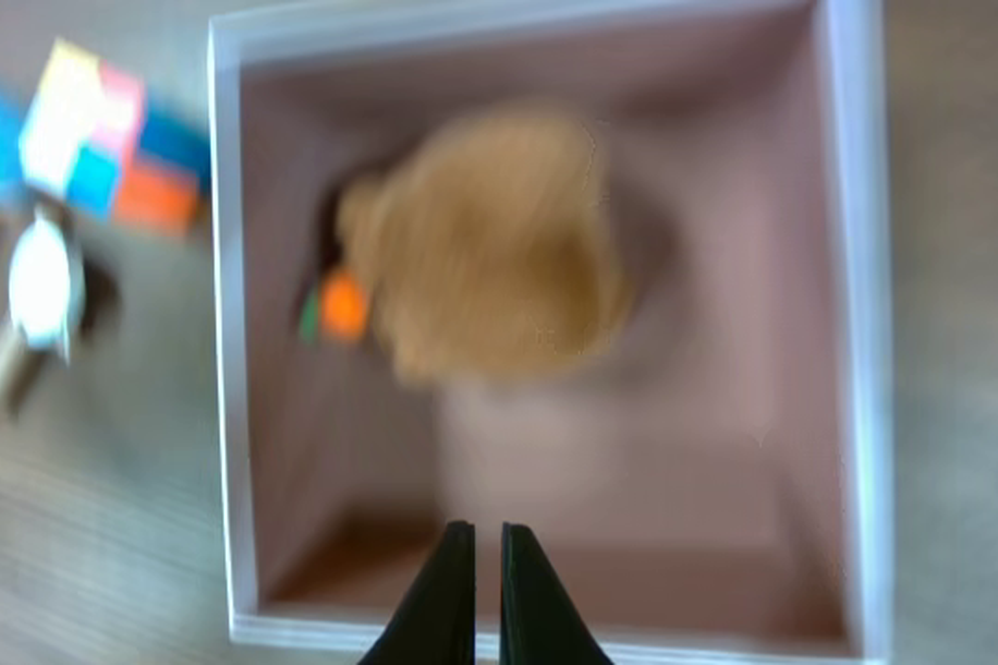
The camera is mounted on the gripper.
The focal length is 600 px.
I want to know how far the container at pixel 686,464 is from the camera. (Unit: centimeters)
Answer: 25.0 centimeters
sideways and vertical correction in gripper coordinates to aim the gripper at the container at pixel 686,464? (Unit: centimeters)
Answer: 8.3 centimeters to the right; 8.4 centimeters down
